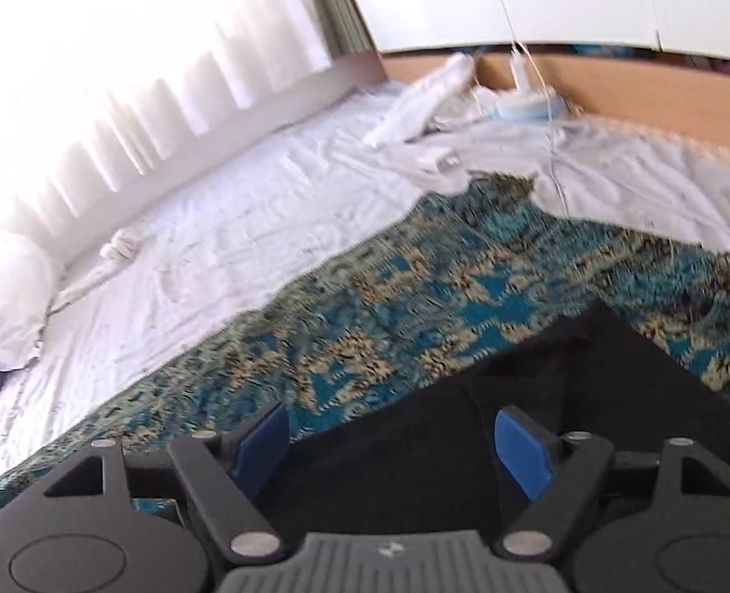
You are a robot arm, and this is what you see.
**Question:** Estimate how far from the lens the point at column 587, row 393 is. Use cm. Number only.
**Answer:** 35.0

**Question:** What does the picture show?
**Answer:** A gripper is held over a black cloth lying on a teal and gold patterned cloth, with white fabric and a bright curtained window behind.

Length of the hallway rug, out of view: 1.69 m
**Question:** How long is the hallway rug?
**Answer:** The hallway rug is 1.69 m long.

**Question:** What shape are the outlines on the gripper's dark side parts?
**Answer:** Round, like ovals

